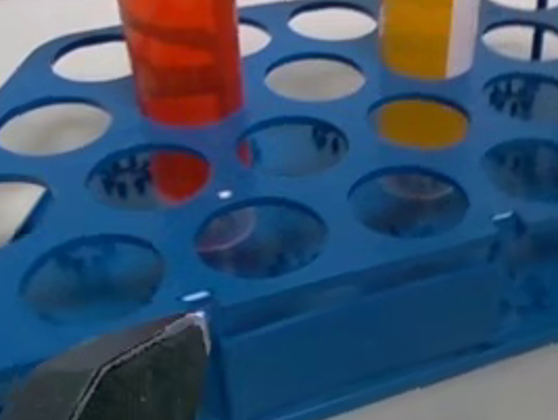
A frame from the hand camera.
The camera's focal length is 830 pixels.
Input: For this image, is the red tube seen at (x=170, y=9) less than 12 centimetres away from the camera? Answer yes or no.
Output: no
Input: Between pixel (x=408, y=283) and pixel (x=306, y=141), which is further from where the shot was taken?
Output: pixel (x=306, y=141)
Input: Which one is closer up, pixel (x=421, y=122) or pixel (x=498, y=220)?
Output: pixel (x=498, y=220)
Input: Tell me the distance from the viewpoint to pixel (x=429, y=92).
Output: 22.5 centimetres
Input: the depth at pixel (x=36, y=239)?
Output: 18.5 centimetres
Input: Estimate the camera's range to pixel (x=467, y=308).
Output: 19.2 centimetres
